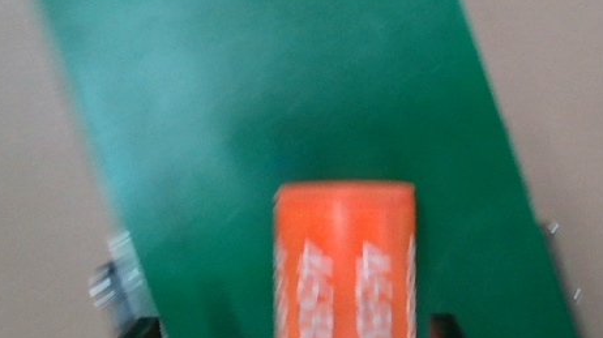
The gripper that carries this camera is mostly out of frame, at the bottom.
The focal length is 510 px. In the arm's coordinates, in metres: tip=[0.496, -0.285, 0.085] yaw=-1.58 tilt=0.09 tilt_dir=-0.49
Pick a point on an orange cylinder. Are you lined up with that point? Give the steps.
Orange cylinder: at (345, 270)
Spot straight below the gripper: (298, 331)
Gap right in the image ≈ 0.014 m
Gap up in the image ≈ 0.026 m
Image right, in the arm's axes = (cos(yaw), sin(yaw)) = (cos(-1.58), sin(-1.58)) = (-0.009, -1.000)
Image up, in the arm's axes = (-sin(yaw), cos(yaw)) = (1.000, -0.009)
Move = gap right × image right + gap up × image up = 0.014 × (-0.009, -1.000) + 0.026 × (1.000, -0.009) = (0.026, -0.014) m
New position = tip + move = (0.496, -0.285) + (0.026, -0.014) = (0.522, -0.299) m
Length of the move = √(0.026² + (-0.014)²) = 0.030 m
Lined up (within 0.02 m)? 0.030 ≥ 0.02, so no
